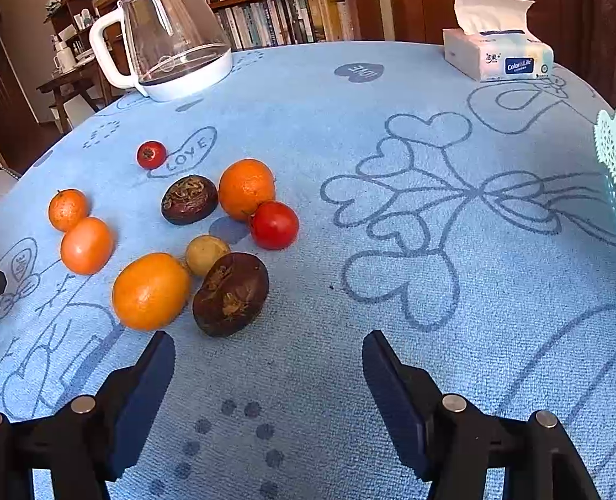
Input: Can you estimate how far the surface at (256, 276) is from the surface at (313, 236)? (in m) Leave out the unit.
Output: 0.060
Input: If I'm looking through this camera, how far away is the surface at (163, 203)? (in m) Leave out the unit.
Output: 0.224
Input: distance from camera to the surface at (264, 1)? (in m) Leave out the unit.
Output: 1.102
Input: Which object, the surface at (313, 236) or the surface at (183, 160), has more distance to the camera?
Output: surface at (183, 160)
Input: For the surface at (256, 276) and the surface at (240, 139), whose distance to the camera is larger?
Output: surface at (240, 139)
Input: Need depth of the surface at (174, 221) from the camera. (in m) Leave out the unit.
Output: 0.224
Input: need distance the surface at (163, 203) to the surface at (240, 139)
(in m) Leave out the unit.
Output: 0.111
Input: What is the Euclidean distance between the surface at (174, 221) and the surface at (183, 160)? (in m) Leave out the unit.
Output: 0.098
